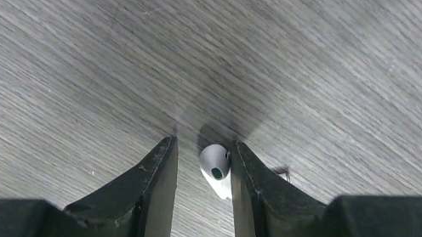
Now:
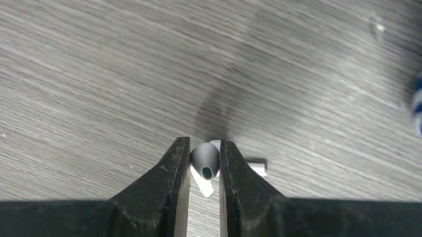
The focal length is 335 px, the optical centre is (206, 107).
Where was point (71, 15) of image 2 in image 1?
[232, 84]
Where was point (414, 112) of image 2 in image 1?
out of view
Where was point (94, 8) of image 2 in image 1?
[260, 84]
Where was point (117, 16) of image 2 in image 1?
[279, 95]
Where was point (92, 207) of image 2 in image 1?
on the gripper
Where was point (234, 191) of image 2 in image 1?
on the gripper
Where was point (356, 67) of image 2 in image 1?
out of view
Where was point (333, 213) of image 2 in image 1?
on the gripper
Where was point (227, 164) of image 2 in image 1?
on the gripper
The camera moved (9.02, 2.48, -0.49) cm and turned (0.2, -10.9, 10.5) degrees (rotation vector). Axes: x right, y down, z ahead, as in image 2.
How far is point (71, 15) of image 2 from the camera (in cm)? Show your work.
Match in image 1: (232, 84)
Lens distortion: small
Without the rotation = (232, 84) rotated by (-0.2, 10.9, -10.5) degrees = (293, 74)
Shift in x = 293 - 71 = 222 px
Pixels from centre = 293 - 206 = 87 px
Depth = (focal length · move right - pixels from centre · move ahead) / shift = (335 · 9.02 - 87 · (-0.49)) / 222 = (3021.7 - (-42.63)) / 222 = 3064.33 / 222 = 13.8 cm
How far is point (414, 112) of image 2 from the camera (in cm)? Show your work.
Match in image 1: out of view, so can't triangulate
Depth by eye ≈ 12.8 cm
